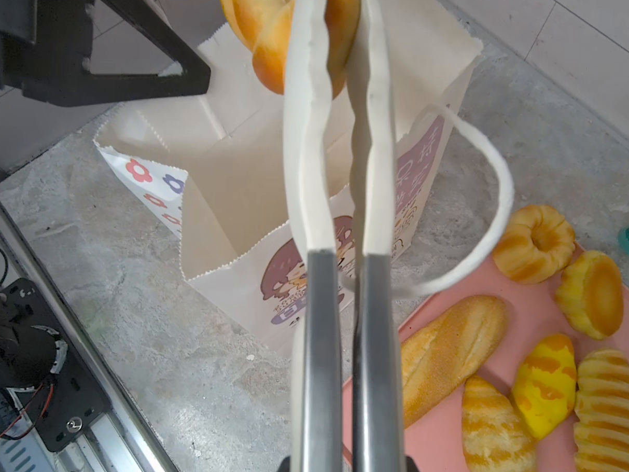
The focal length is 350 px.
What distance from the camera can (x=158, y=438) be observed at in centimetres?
39.3

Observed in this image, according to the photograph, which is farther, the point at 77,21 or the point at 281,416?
the point at 281,416

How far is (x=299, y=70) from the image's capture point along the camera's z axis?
0.321 ft

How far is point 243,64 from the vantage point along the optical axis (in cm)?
25.2

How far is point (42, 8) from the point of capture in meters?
0.173

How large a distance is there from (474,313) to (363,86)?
0.330m

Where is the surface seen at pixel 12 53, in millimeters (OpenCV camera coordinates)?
(-125, -70, 171)

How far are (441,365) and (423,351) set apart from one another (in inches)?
1.00

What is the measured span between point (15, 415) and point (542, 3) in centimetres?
84.6

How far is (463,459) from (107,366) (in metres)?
0.431

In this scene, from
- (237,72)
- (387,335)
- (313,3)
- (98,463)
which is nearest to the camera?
(387,335)

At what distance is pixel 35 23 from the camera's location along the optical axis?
17.3cm

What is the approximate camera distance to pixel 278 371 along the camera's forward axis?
0.408 metres

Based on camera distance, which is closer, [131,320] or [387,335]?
[387,335]

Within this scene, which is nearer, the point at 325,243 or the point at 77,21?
the point at 325,243

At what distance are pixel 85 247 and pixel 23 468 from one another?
24.7cm

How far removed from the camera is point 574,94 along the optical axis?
21.16 inches

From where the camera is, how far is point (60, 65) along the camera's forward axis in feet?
0.606

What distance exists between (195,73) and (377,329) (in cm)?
20.8

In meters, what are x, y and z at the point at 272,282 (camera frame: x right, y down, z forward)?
(-0.024, 0.028, 0.214)

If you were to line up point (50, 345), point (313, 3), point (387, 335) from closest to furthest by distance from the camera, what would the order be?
point (387, 335), point (313, 3), point (50, 345)

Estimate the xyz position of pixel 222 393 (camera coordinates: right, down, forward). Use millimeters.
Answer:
(-106, 175, 405)

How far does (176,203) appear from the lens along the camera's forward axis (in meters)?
0.222
